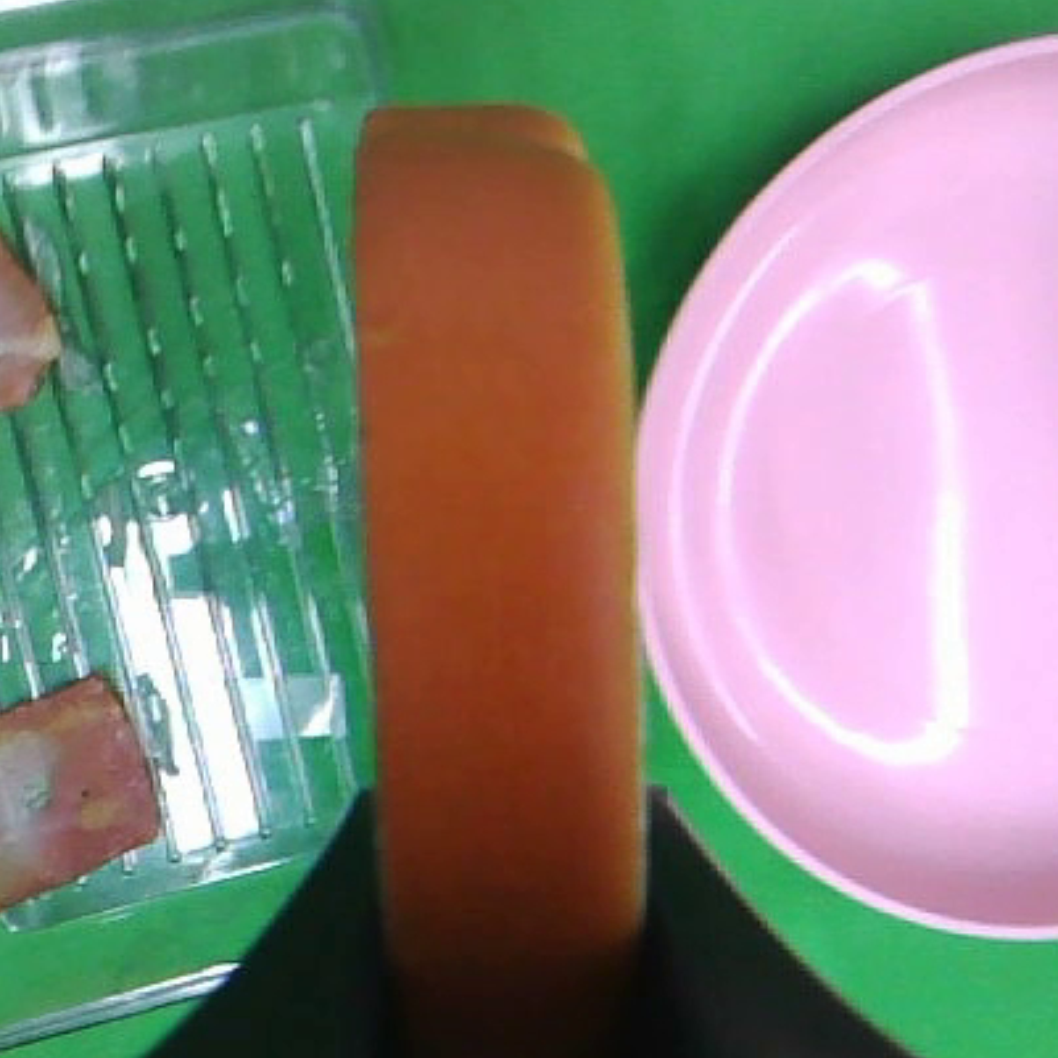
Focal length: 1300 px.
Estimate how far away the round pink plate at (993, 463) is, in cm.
30.0
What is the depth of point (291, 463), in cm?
30.7
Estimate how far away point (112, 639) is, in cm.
30.6
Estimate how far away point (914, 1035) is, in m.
0.347
